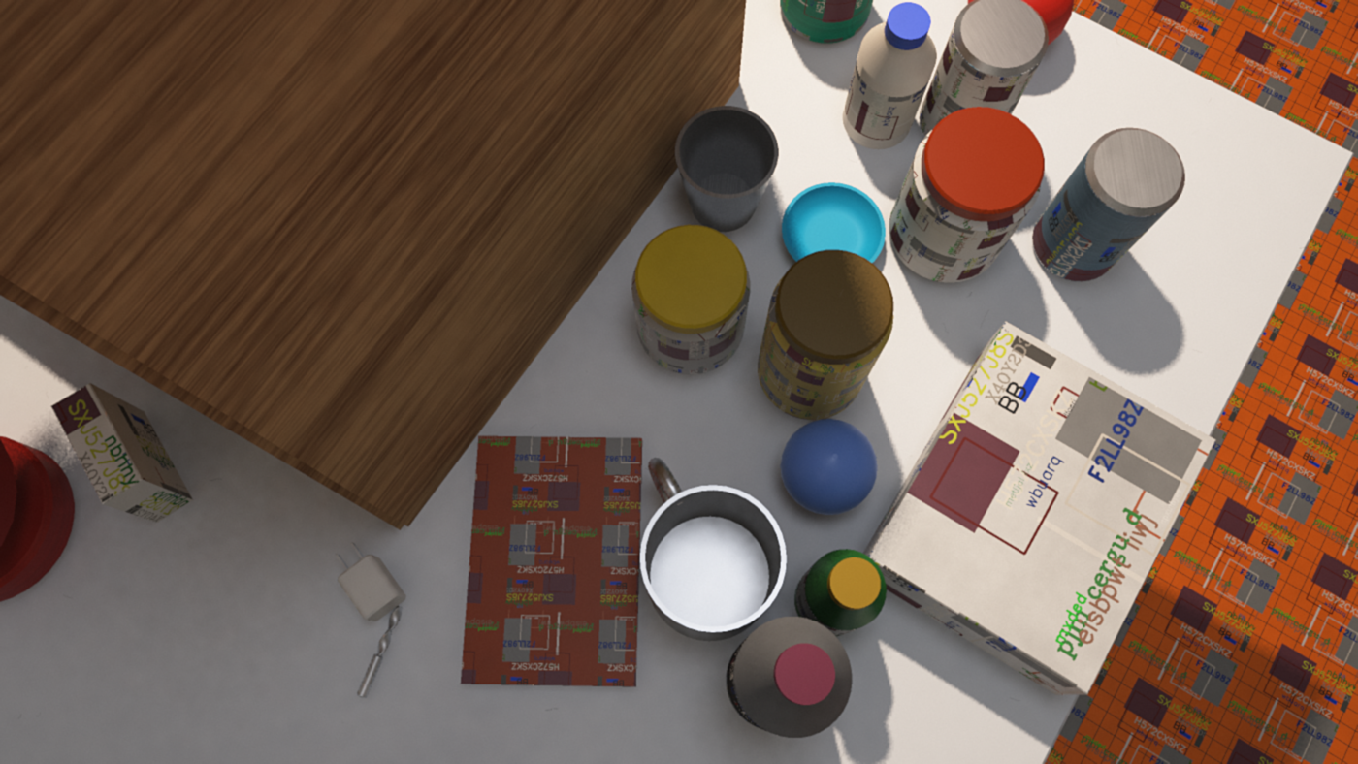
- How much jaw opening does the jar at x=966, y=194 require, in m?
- About 0.083 m.
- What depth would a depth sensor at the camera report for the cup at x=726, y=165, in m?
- It's roughly 0.822 m from the lens.
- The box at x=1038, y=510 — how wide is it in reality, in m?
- 0.163 m or so.
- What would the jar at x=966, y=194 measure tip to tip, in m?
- close to 0.133 m
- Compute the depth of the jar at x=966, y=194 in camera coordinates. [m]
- It's 0.698 m away.
